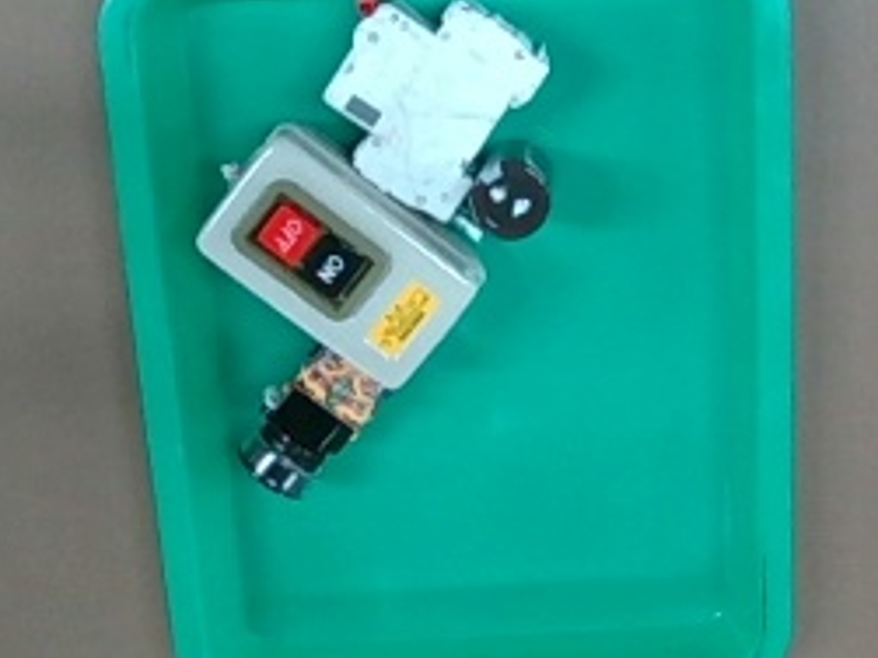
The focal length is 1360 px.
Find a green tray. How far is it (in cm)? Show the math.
Pixel: (557, 523)
Endpoints: (139, 337), (793, 309)
Apparent size = √((793 − 139)² + (337 − 309)²) = 655 px
Real size ≈ 26.2 cm
Depth = focal length × real size / apparent size = 1360 × 26.2 / 655 = 54.4 cm
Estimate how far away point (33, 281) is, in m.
0.57
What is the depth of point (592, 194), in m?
0.56
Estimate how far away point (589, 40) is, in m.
0.55
